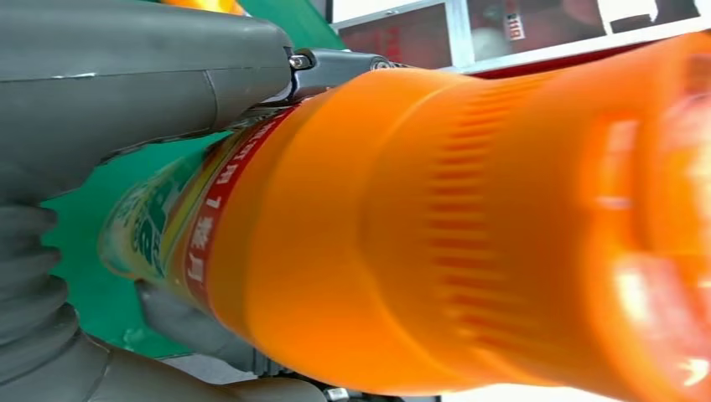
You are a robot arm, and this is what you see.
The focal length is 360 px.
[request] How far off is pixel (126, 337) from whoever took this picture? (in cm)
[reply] 33.6 cm.
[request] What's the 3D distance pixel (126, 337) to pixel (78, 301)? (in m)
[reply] 0.056 m.
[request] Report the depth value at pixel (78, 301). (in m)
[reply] 0.305 m.
